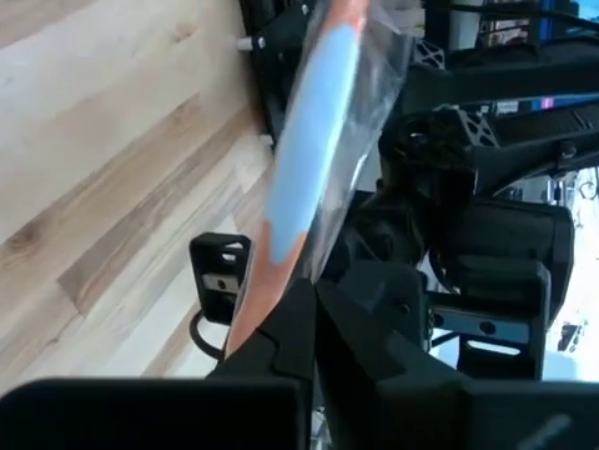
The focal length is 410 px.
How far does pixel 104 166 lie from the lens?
0.907 ft

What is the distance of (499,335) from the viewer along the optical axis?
0.175m

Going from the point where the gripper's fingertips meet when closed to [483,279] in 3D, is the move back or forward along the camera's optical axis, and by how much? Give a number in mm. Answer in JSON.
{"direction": "forward", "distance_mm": 68}

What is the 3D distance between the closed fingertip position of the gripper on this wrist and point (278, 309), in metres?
0.026

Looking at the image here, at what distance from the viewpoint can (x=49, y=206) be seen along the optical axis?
0.801 ft

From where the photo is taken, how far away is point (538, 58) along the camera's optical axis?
0.352 metres

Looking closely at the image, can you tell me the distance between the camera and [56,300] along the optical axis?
0.849 feet

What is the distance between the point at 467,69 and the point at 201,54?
23.1 cm

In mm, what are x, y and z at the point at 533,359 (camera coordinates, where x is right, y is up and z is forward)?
(99, -57, 177)

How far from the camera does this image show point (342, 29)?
116mm

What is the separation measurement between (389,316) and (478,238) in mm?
107

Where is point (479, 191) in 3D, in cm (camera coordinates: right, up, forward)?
(13.3, 2.4, 31.0)

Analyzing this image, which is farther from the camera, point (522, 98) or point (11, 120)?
point (522, 98)

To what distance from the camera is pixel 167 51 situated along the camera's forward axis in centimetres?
31.3

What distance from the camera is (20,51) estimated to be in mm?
214

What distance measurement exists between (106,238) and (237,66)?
216mm

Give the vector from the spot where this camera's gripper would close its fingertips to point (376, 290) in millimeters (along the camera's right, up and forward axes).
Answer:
(27, -7, 56)

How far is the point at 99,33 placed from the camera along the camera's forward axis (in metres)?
0.256

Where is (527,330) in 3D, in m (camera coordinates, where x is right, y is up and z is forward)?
(0.092, -0.043, 0.170)

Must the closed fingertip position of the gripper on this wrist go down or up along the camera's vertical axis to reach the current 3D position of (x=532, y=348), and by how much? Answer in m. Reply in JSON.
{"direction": "down", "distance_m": 0.032}

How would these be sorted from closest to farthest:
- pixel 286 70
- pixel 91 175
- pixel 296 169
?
1. pixel 296 169
2. pixel 91 175
3. pixel 286 70

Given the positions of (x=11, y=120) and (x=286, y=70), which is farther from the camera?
(x=286, y=70)

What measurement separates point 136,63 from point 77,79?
52 mm

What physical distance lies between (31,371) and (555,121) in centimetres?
39.5

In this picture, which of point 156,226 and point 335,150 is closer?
point 335,150

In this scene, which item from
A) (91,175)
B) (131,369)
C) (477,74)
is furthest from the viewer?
(477,74)

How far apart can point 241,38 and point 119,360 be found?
1.037 ft
